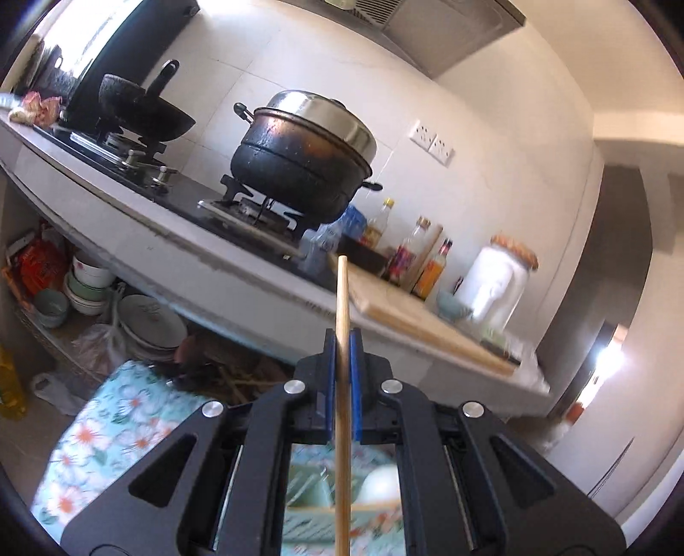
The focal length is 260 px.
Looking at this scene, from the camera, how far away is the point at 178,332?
1.847 ft

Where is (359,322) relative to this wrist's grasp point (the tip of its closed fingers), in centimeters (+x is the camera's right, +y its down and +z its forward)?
(1.9, 2.6, 18.2)

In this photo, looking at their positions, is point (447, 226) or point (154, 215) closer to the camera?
point (154, 215)

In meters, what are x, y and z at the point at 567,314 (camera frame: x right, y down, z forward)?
(4.027, 0.755, 3.396)

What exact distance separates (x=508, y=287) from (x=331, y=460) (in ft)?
2.400

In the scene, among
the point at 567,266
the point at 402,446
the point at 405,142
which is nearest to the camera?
the point at 402,446

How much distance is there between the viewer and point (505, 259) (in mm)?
758

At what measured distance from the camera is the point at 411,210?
0.885m

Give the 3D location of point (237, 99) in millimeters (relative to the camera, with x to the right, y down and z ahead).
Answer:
(-351, -568, 673)

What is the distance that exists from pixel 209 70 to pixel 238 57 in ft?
0.358

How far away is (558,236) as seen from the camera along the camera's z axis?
110.8cm

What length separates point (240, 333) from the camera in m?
0.284

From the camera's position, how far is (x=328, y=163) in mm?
425

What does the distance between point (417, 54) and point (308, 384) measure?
104.7 cm

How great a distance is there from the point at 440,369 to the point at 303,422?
352 mm

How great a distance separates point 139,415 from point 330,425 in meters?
0.388

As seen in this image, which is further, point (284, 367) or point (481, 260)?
point (481, 260)

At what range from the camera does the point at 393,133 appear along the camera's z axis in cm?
80.7

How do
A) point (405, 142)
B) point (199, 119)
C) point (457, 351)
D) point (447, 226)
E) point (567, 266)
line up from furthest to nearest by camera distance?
point (567, 266), point (447, 226), point (405, 142), point (199, 119), point (457, 351)

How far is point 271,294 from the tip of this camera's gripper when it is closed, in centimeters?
16.9

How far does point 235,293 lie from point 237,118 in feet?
2.318

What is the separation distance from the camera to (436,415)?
6.8 cm

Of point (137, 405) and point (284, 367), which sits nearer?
point (137, 405)

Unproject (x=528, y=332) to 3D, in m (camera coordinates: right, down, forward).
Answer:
(1.075, 0.352, 1.229)

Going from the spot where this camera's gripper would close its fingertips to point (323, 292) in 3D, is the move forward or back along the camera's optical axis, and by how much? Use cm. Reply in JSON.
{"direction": "forward", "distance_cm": 21.2}

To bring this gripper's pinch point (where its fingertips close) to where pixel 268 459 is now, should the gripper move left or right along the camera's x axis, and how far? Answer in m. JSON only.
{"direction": "left", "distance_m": 0.018}

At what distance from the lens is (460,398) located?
1.307ft
